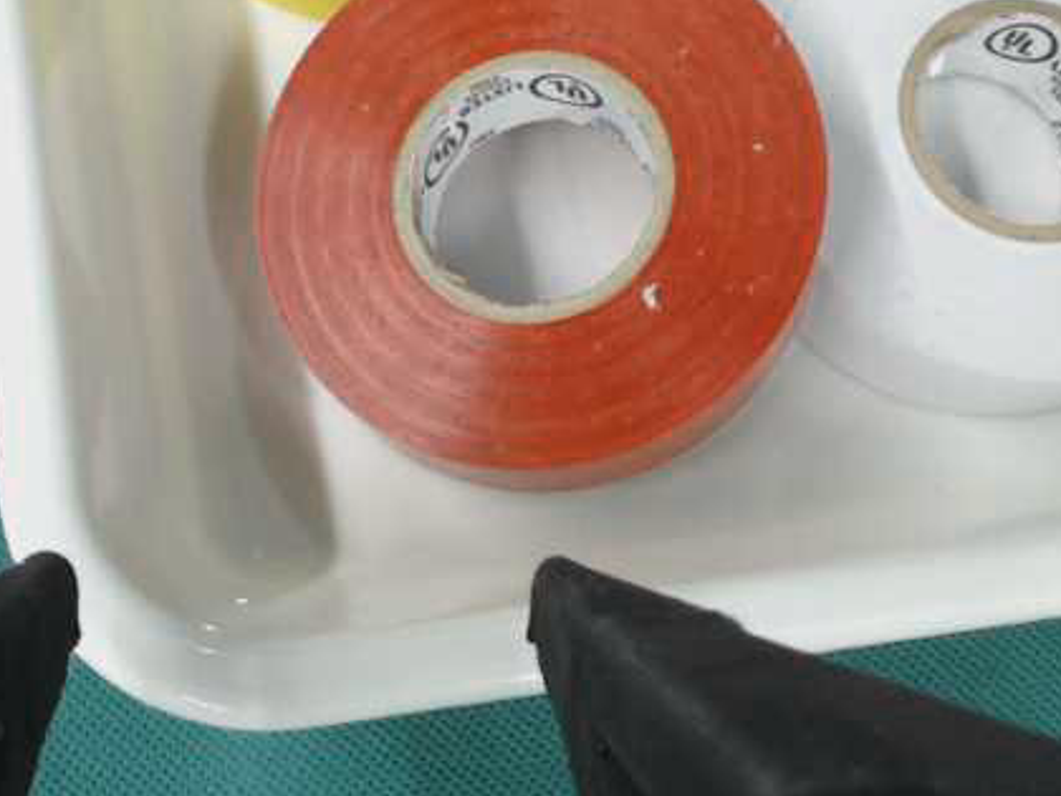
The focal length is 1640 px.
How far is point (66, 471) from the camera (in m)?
0.188
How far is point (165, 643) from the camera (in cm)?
18.6
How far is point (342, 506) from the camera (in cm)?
23.1
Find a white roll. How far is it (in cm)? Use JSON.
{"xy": [986, 284], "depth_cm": 22.4}
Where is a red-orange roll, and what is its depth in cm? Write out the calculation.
Pixel: (592, 24)
Edges: (275, 110), (805, 287)
Apparent size = sqrt((805 - 275)**2 + (287 - 110)**2) = 559 px
Real size ~ 7.4 cm
Depth = focal length * real size / apparent size = 1640 * 7.4 / 559 = 21.7 cm
